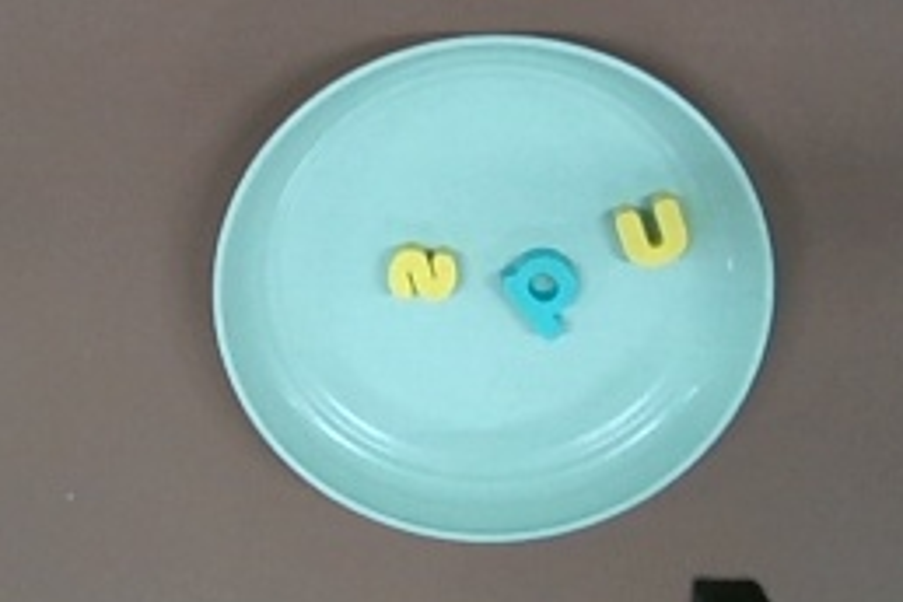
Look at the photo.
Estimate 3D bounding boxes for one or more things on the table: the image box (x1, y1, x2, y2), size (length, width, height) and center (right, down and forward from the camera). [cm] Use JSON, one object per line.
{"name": "turquoise plate", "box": [214, 35, 774, 542], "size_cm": [19.3, 19.2, 2.0], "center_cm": [1.4, -0.2, 50.3]}

